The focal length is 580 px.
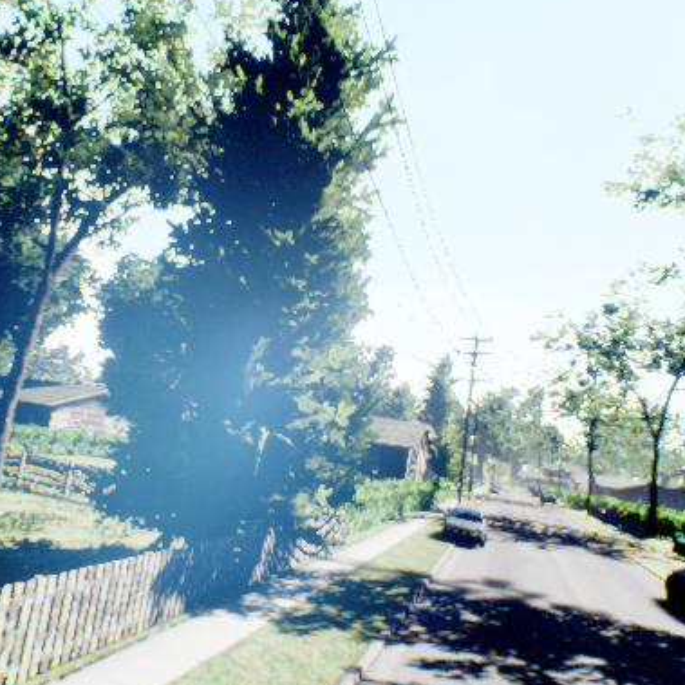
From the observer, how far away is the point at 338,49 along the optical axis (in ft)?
48.0

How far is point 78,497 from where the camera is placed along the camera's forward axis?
22.8 m

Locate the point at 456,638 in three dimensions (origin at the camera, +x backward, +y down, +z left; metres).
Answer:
(-12.10, 6.16, -2.32)

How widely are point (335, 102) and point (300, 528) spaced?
1087 centimetres

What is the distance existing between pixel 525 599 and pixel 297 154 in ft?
46.2

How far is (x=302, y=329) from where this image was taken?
45.3 feet

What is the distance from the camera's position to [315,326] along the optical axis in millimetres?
14715

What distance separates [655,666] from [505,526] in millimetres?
29053

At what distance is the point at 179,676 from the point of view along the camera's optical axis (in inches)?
305

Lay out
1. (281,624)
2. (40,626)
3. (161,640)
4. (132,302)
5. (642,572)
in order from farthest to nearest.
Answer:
(132,302)
(642,572)
(281,624)
(161,640)
(40,626)

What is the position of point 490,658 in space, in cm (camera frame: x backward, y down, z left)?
(-1115, 605, -278)

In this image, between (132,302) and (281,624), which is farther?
(132,302)

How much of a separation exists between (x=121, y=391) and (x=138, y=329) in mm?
53617

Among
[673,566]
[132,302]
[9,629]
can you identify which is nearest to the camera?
[9,629]

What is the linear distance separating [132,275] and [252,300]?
2350 inches

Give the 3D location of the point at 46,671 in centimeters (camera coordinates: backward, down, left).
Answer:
(-743, 438, 398)

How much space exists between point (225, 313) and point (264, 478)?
12.6 feet

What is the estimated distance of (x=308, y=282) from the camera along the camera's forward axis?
45.0ft

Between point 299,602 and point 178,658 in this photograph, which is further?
point 299,602

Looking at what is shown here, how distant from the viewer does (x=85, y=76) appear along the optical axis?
22477 mm

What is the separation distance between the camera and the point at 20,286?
40.8 m

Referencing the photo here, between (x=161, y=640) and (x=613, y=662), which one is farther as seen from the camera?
(x=613, y=662)

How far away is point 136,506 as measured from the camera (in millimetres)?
12438
